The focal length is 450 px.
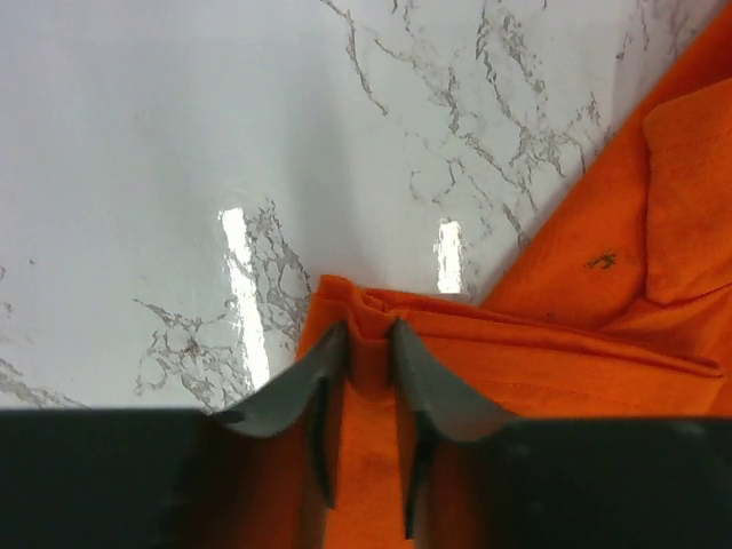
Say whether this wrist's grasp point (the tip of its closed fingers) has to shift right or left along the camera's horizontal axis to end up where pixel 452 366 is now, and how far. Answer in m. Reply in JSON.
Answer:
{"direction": "right", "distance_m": 0.028}

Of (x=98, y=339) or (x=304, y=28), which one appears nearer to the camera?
(x=304, y=28)

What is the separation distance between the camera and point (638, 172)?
141 mm

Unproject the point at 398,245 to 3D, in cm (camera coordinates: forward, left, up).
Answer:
(15.1, -0.9, 1.0)

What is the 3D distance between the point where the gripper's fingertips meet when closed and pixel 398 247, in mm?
30

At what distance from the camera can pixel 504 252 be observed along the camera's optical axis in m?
0.155

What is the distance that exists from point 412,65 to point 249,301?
0.091m

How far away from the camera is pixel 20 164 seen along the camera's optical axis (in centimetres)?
13.3

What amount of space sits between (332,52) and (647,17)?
97 millimetres

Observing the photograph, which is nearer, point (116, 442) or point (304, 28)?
point (116, 442)

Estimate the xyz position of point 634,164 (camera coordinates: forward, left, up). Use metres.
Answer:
(0.141, -0.083, 0.036)

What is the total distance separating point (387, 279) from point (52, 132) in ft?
0.365

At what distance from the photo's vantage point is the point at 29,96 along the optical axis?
5.02 inches

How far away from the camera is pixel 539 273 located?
151 mm

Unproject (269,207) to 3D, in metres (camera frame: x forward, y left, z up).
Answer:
(0.143, 0.033, 0.022)

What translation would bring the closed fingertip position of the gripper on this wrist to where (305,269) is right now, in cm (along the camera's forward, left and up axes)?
(0.1, 2.1, 2.1)

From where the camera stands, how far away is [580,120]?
14.3 centimetres

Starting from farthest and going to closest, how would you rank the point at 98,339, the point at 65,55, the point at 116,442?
the point at 98,339 > the point at 65,55 > the point at 116,442

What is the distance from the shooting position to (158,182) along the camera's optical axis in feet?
0.452

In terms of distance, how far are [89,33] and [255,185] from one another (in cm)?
6.0

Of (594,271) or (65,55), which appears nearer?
(65,55)

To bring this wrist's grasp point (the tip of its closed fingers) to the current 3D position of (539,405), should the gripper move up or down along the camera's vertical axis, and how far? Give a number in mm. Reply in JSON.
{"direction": "down", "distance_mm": 25}

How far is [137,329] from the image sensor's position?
0.497 ft

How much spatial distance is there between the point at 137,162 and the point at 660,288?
6.83 inches

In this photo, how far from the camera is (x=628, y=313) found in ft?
0.506

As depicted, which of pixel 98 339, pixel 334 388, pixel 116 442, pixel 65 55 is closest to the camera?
pixel 116 442

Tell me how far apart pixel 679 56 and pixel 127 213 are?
181 mm
